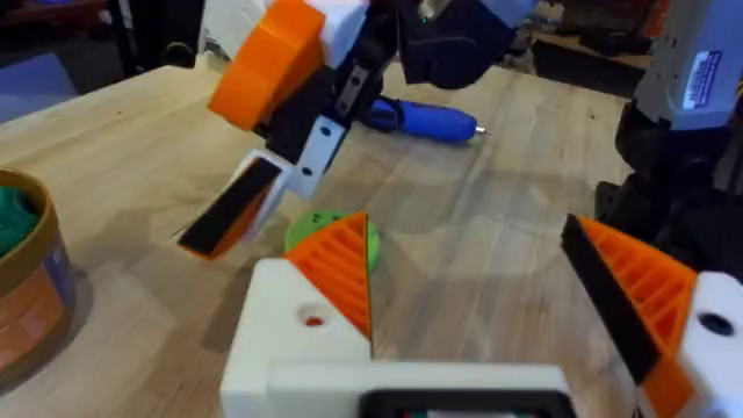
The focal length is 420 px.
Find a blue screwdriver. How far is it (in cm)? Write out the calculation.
Position in the image: (439, 123)
Edge pixels: (421, 136), (427, 105)
Span in the image = sqrt((427 - 421)^2 + (136 - 105)^2) = 32 px
True span: about 4.3 cm
Distance = focal length * true span / span in the image = 420 * 4.3 / 32 = 56.4 cm
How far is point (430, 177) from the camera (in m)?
0.537
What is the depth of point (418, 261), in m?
0.411
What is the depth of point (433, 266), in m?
0.409
